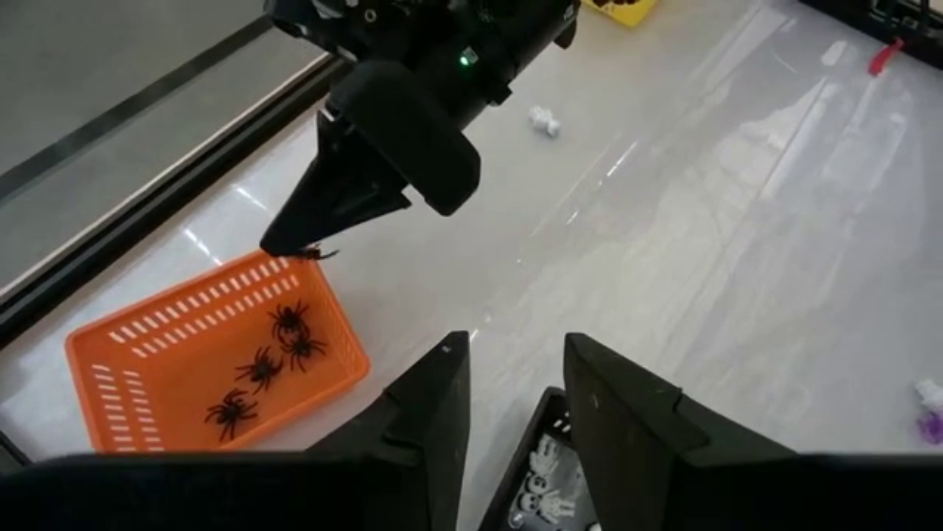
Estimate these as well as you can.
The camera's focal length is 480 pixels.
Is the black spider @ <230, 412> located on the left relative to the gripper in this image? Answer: yes
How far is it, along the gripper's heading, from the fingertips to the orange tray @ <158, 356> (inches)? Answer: 7.6 inches
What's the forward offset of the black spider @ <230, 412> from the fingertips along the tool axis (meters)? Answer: 0.174 meters
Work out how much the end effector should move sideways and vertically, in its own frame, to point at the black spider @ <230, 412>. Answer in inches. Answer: 7.0 inches to the left and 5.8 inches down
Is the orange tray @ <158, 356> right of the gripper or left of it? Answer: left
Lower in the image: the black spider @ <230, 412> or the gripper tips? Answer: the black spider @ <230, 412>
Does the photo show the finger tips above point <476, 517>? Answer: yes
